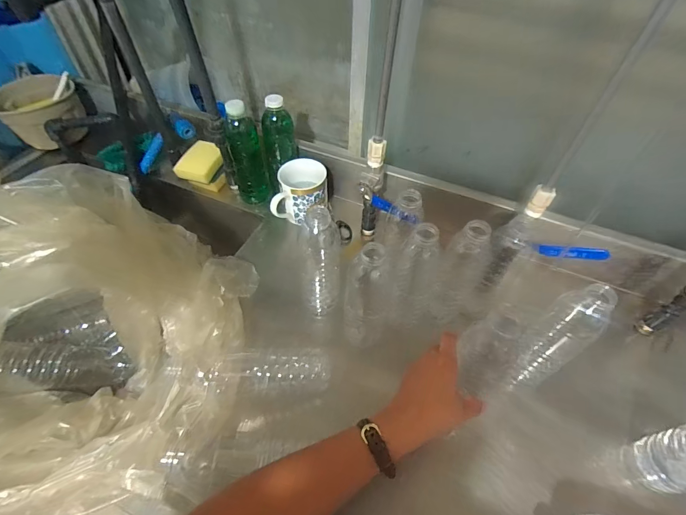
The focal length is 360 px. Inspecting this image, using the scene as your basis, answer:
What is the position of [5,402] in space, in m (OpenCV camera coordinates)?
(-0.443, 0.190, 0.478)

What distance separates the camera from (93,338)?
0.61 meters

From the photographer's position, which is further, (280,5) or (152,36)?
(152,36)

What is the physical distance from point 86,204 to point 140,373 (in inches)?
9.79

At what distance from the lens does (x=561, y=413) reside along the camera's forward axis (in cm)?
52.1

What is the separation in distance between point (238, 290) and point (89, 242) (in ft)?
0.73

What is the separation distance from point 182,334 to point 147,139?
53.7cm

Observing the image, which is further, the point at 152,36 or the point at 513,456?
the point at 152,36

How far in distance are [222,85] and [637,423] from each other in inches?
39.29

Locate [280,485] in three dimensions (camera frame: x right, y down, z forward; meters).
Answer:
(-0.057, 0.206, 0.326)

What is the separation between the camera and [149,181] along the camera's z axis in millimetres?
797

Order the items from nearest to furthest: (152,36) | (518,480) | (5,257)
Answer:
1. (5,257)
2. (518,480)
3. (152,36)

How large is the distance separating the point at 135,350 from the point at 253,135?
1.293ft

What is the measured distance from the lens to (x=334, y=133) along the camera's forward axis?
2.648 ft

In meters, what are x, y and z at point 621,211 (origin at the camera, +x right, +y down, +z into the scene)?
(0.459, -0.076, 0.582)

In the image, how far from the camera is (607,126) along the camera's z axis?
1.807 feet

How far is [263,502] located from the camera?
12.42 inches

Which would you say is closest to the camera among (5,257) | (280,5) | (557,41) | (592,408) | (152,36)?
(5,257)

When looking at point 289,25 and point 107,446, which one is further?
point 289,25

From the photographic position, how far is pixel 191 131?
73.4 centimetres

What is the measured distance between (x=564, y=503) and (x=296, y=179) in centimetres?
64.6

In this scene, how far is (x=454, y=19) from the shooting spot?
618 mm

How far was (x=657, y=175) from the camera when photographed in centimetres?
55.2
